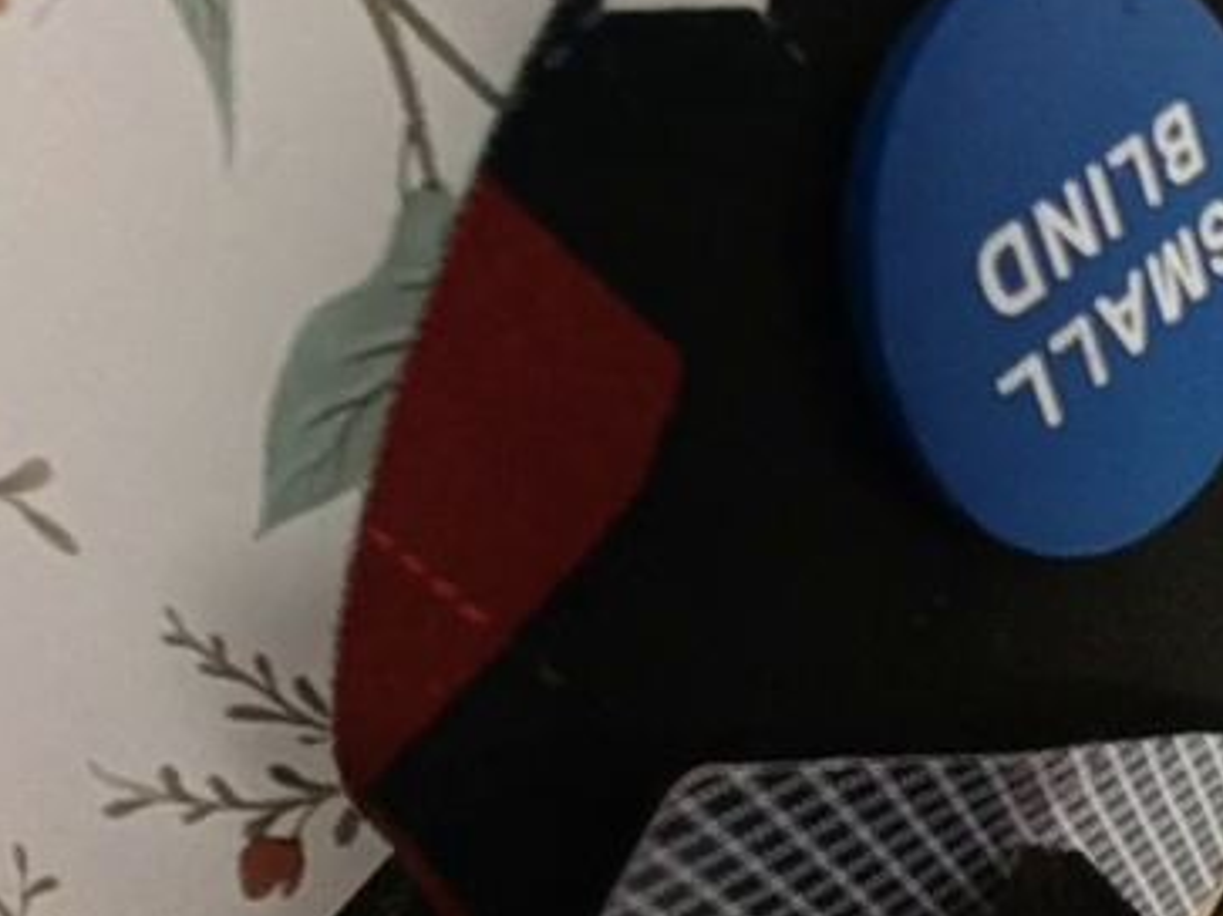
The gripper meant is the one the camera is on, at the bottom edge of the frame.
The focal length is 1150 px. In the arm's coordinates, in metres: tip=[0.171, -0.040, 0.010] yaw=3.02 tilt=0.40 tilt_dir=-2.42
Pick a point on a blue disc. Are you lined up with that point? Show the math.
Blue disc: pixel (1062, 223)
Going straight down, the gripper lands at: (738, 906)
Offset right in the picture: about 0.025 m
Offset up in the picture: about 0.060 m
Picture right, in the arm's axes = (cos(yaw), sin(yaw)) = (cos(3.02), sin(3.02)) = (-0.993, 0.121)
Picture up, in the arm's axes = (-sin(yaw), cos(yaw)) = (-0.121, -0.993)
Move = offset right * picture right + offset up * picture up = 0.025 * (-0.993, 0.121) + 0.060 * (-0.121, -0.993) = (-0.032, -0.057) m
Goal = tip + move = (0.171, -0.040) + (-0.032, -0.057) = (0.139, -0.097) m
Distance to move = sqrt((-0.032)^2 + (-0.057)^2) = 0.065 m
Lined up (within 0.02 m)? 0.065 >= 0.02, so no
